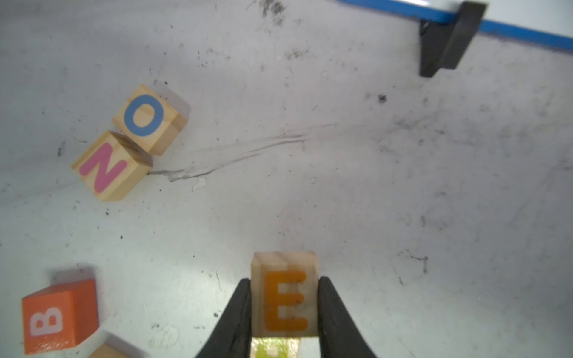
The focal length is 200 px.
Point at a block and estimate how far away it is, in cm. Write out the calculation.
Position in the image: (283, 272)
Opposite edges: (251, 294), (317, 294)
Span in the image = 317 - 251 = 66 px
True span ≈ 2.7 cm
Distance = focal length · true span / span in the image = 200 · 2.7 / 66 = 8.2 cm
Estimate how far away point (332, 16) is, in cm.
14.6
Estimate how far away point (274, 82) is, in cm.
14.1
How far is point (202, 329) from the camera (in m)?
0.128
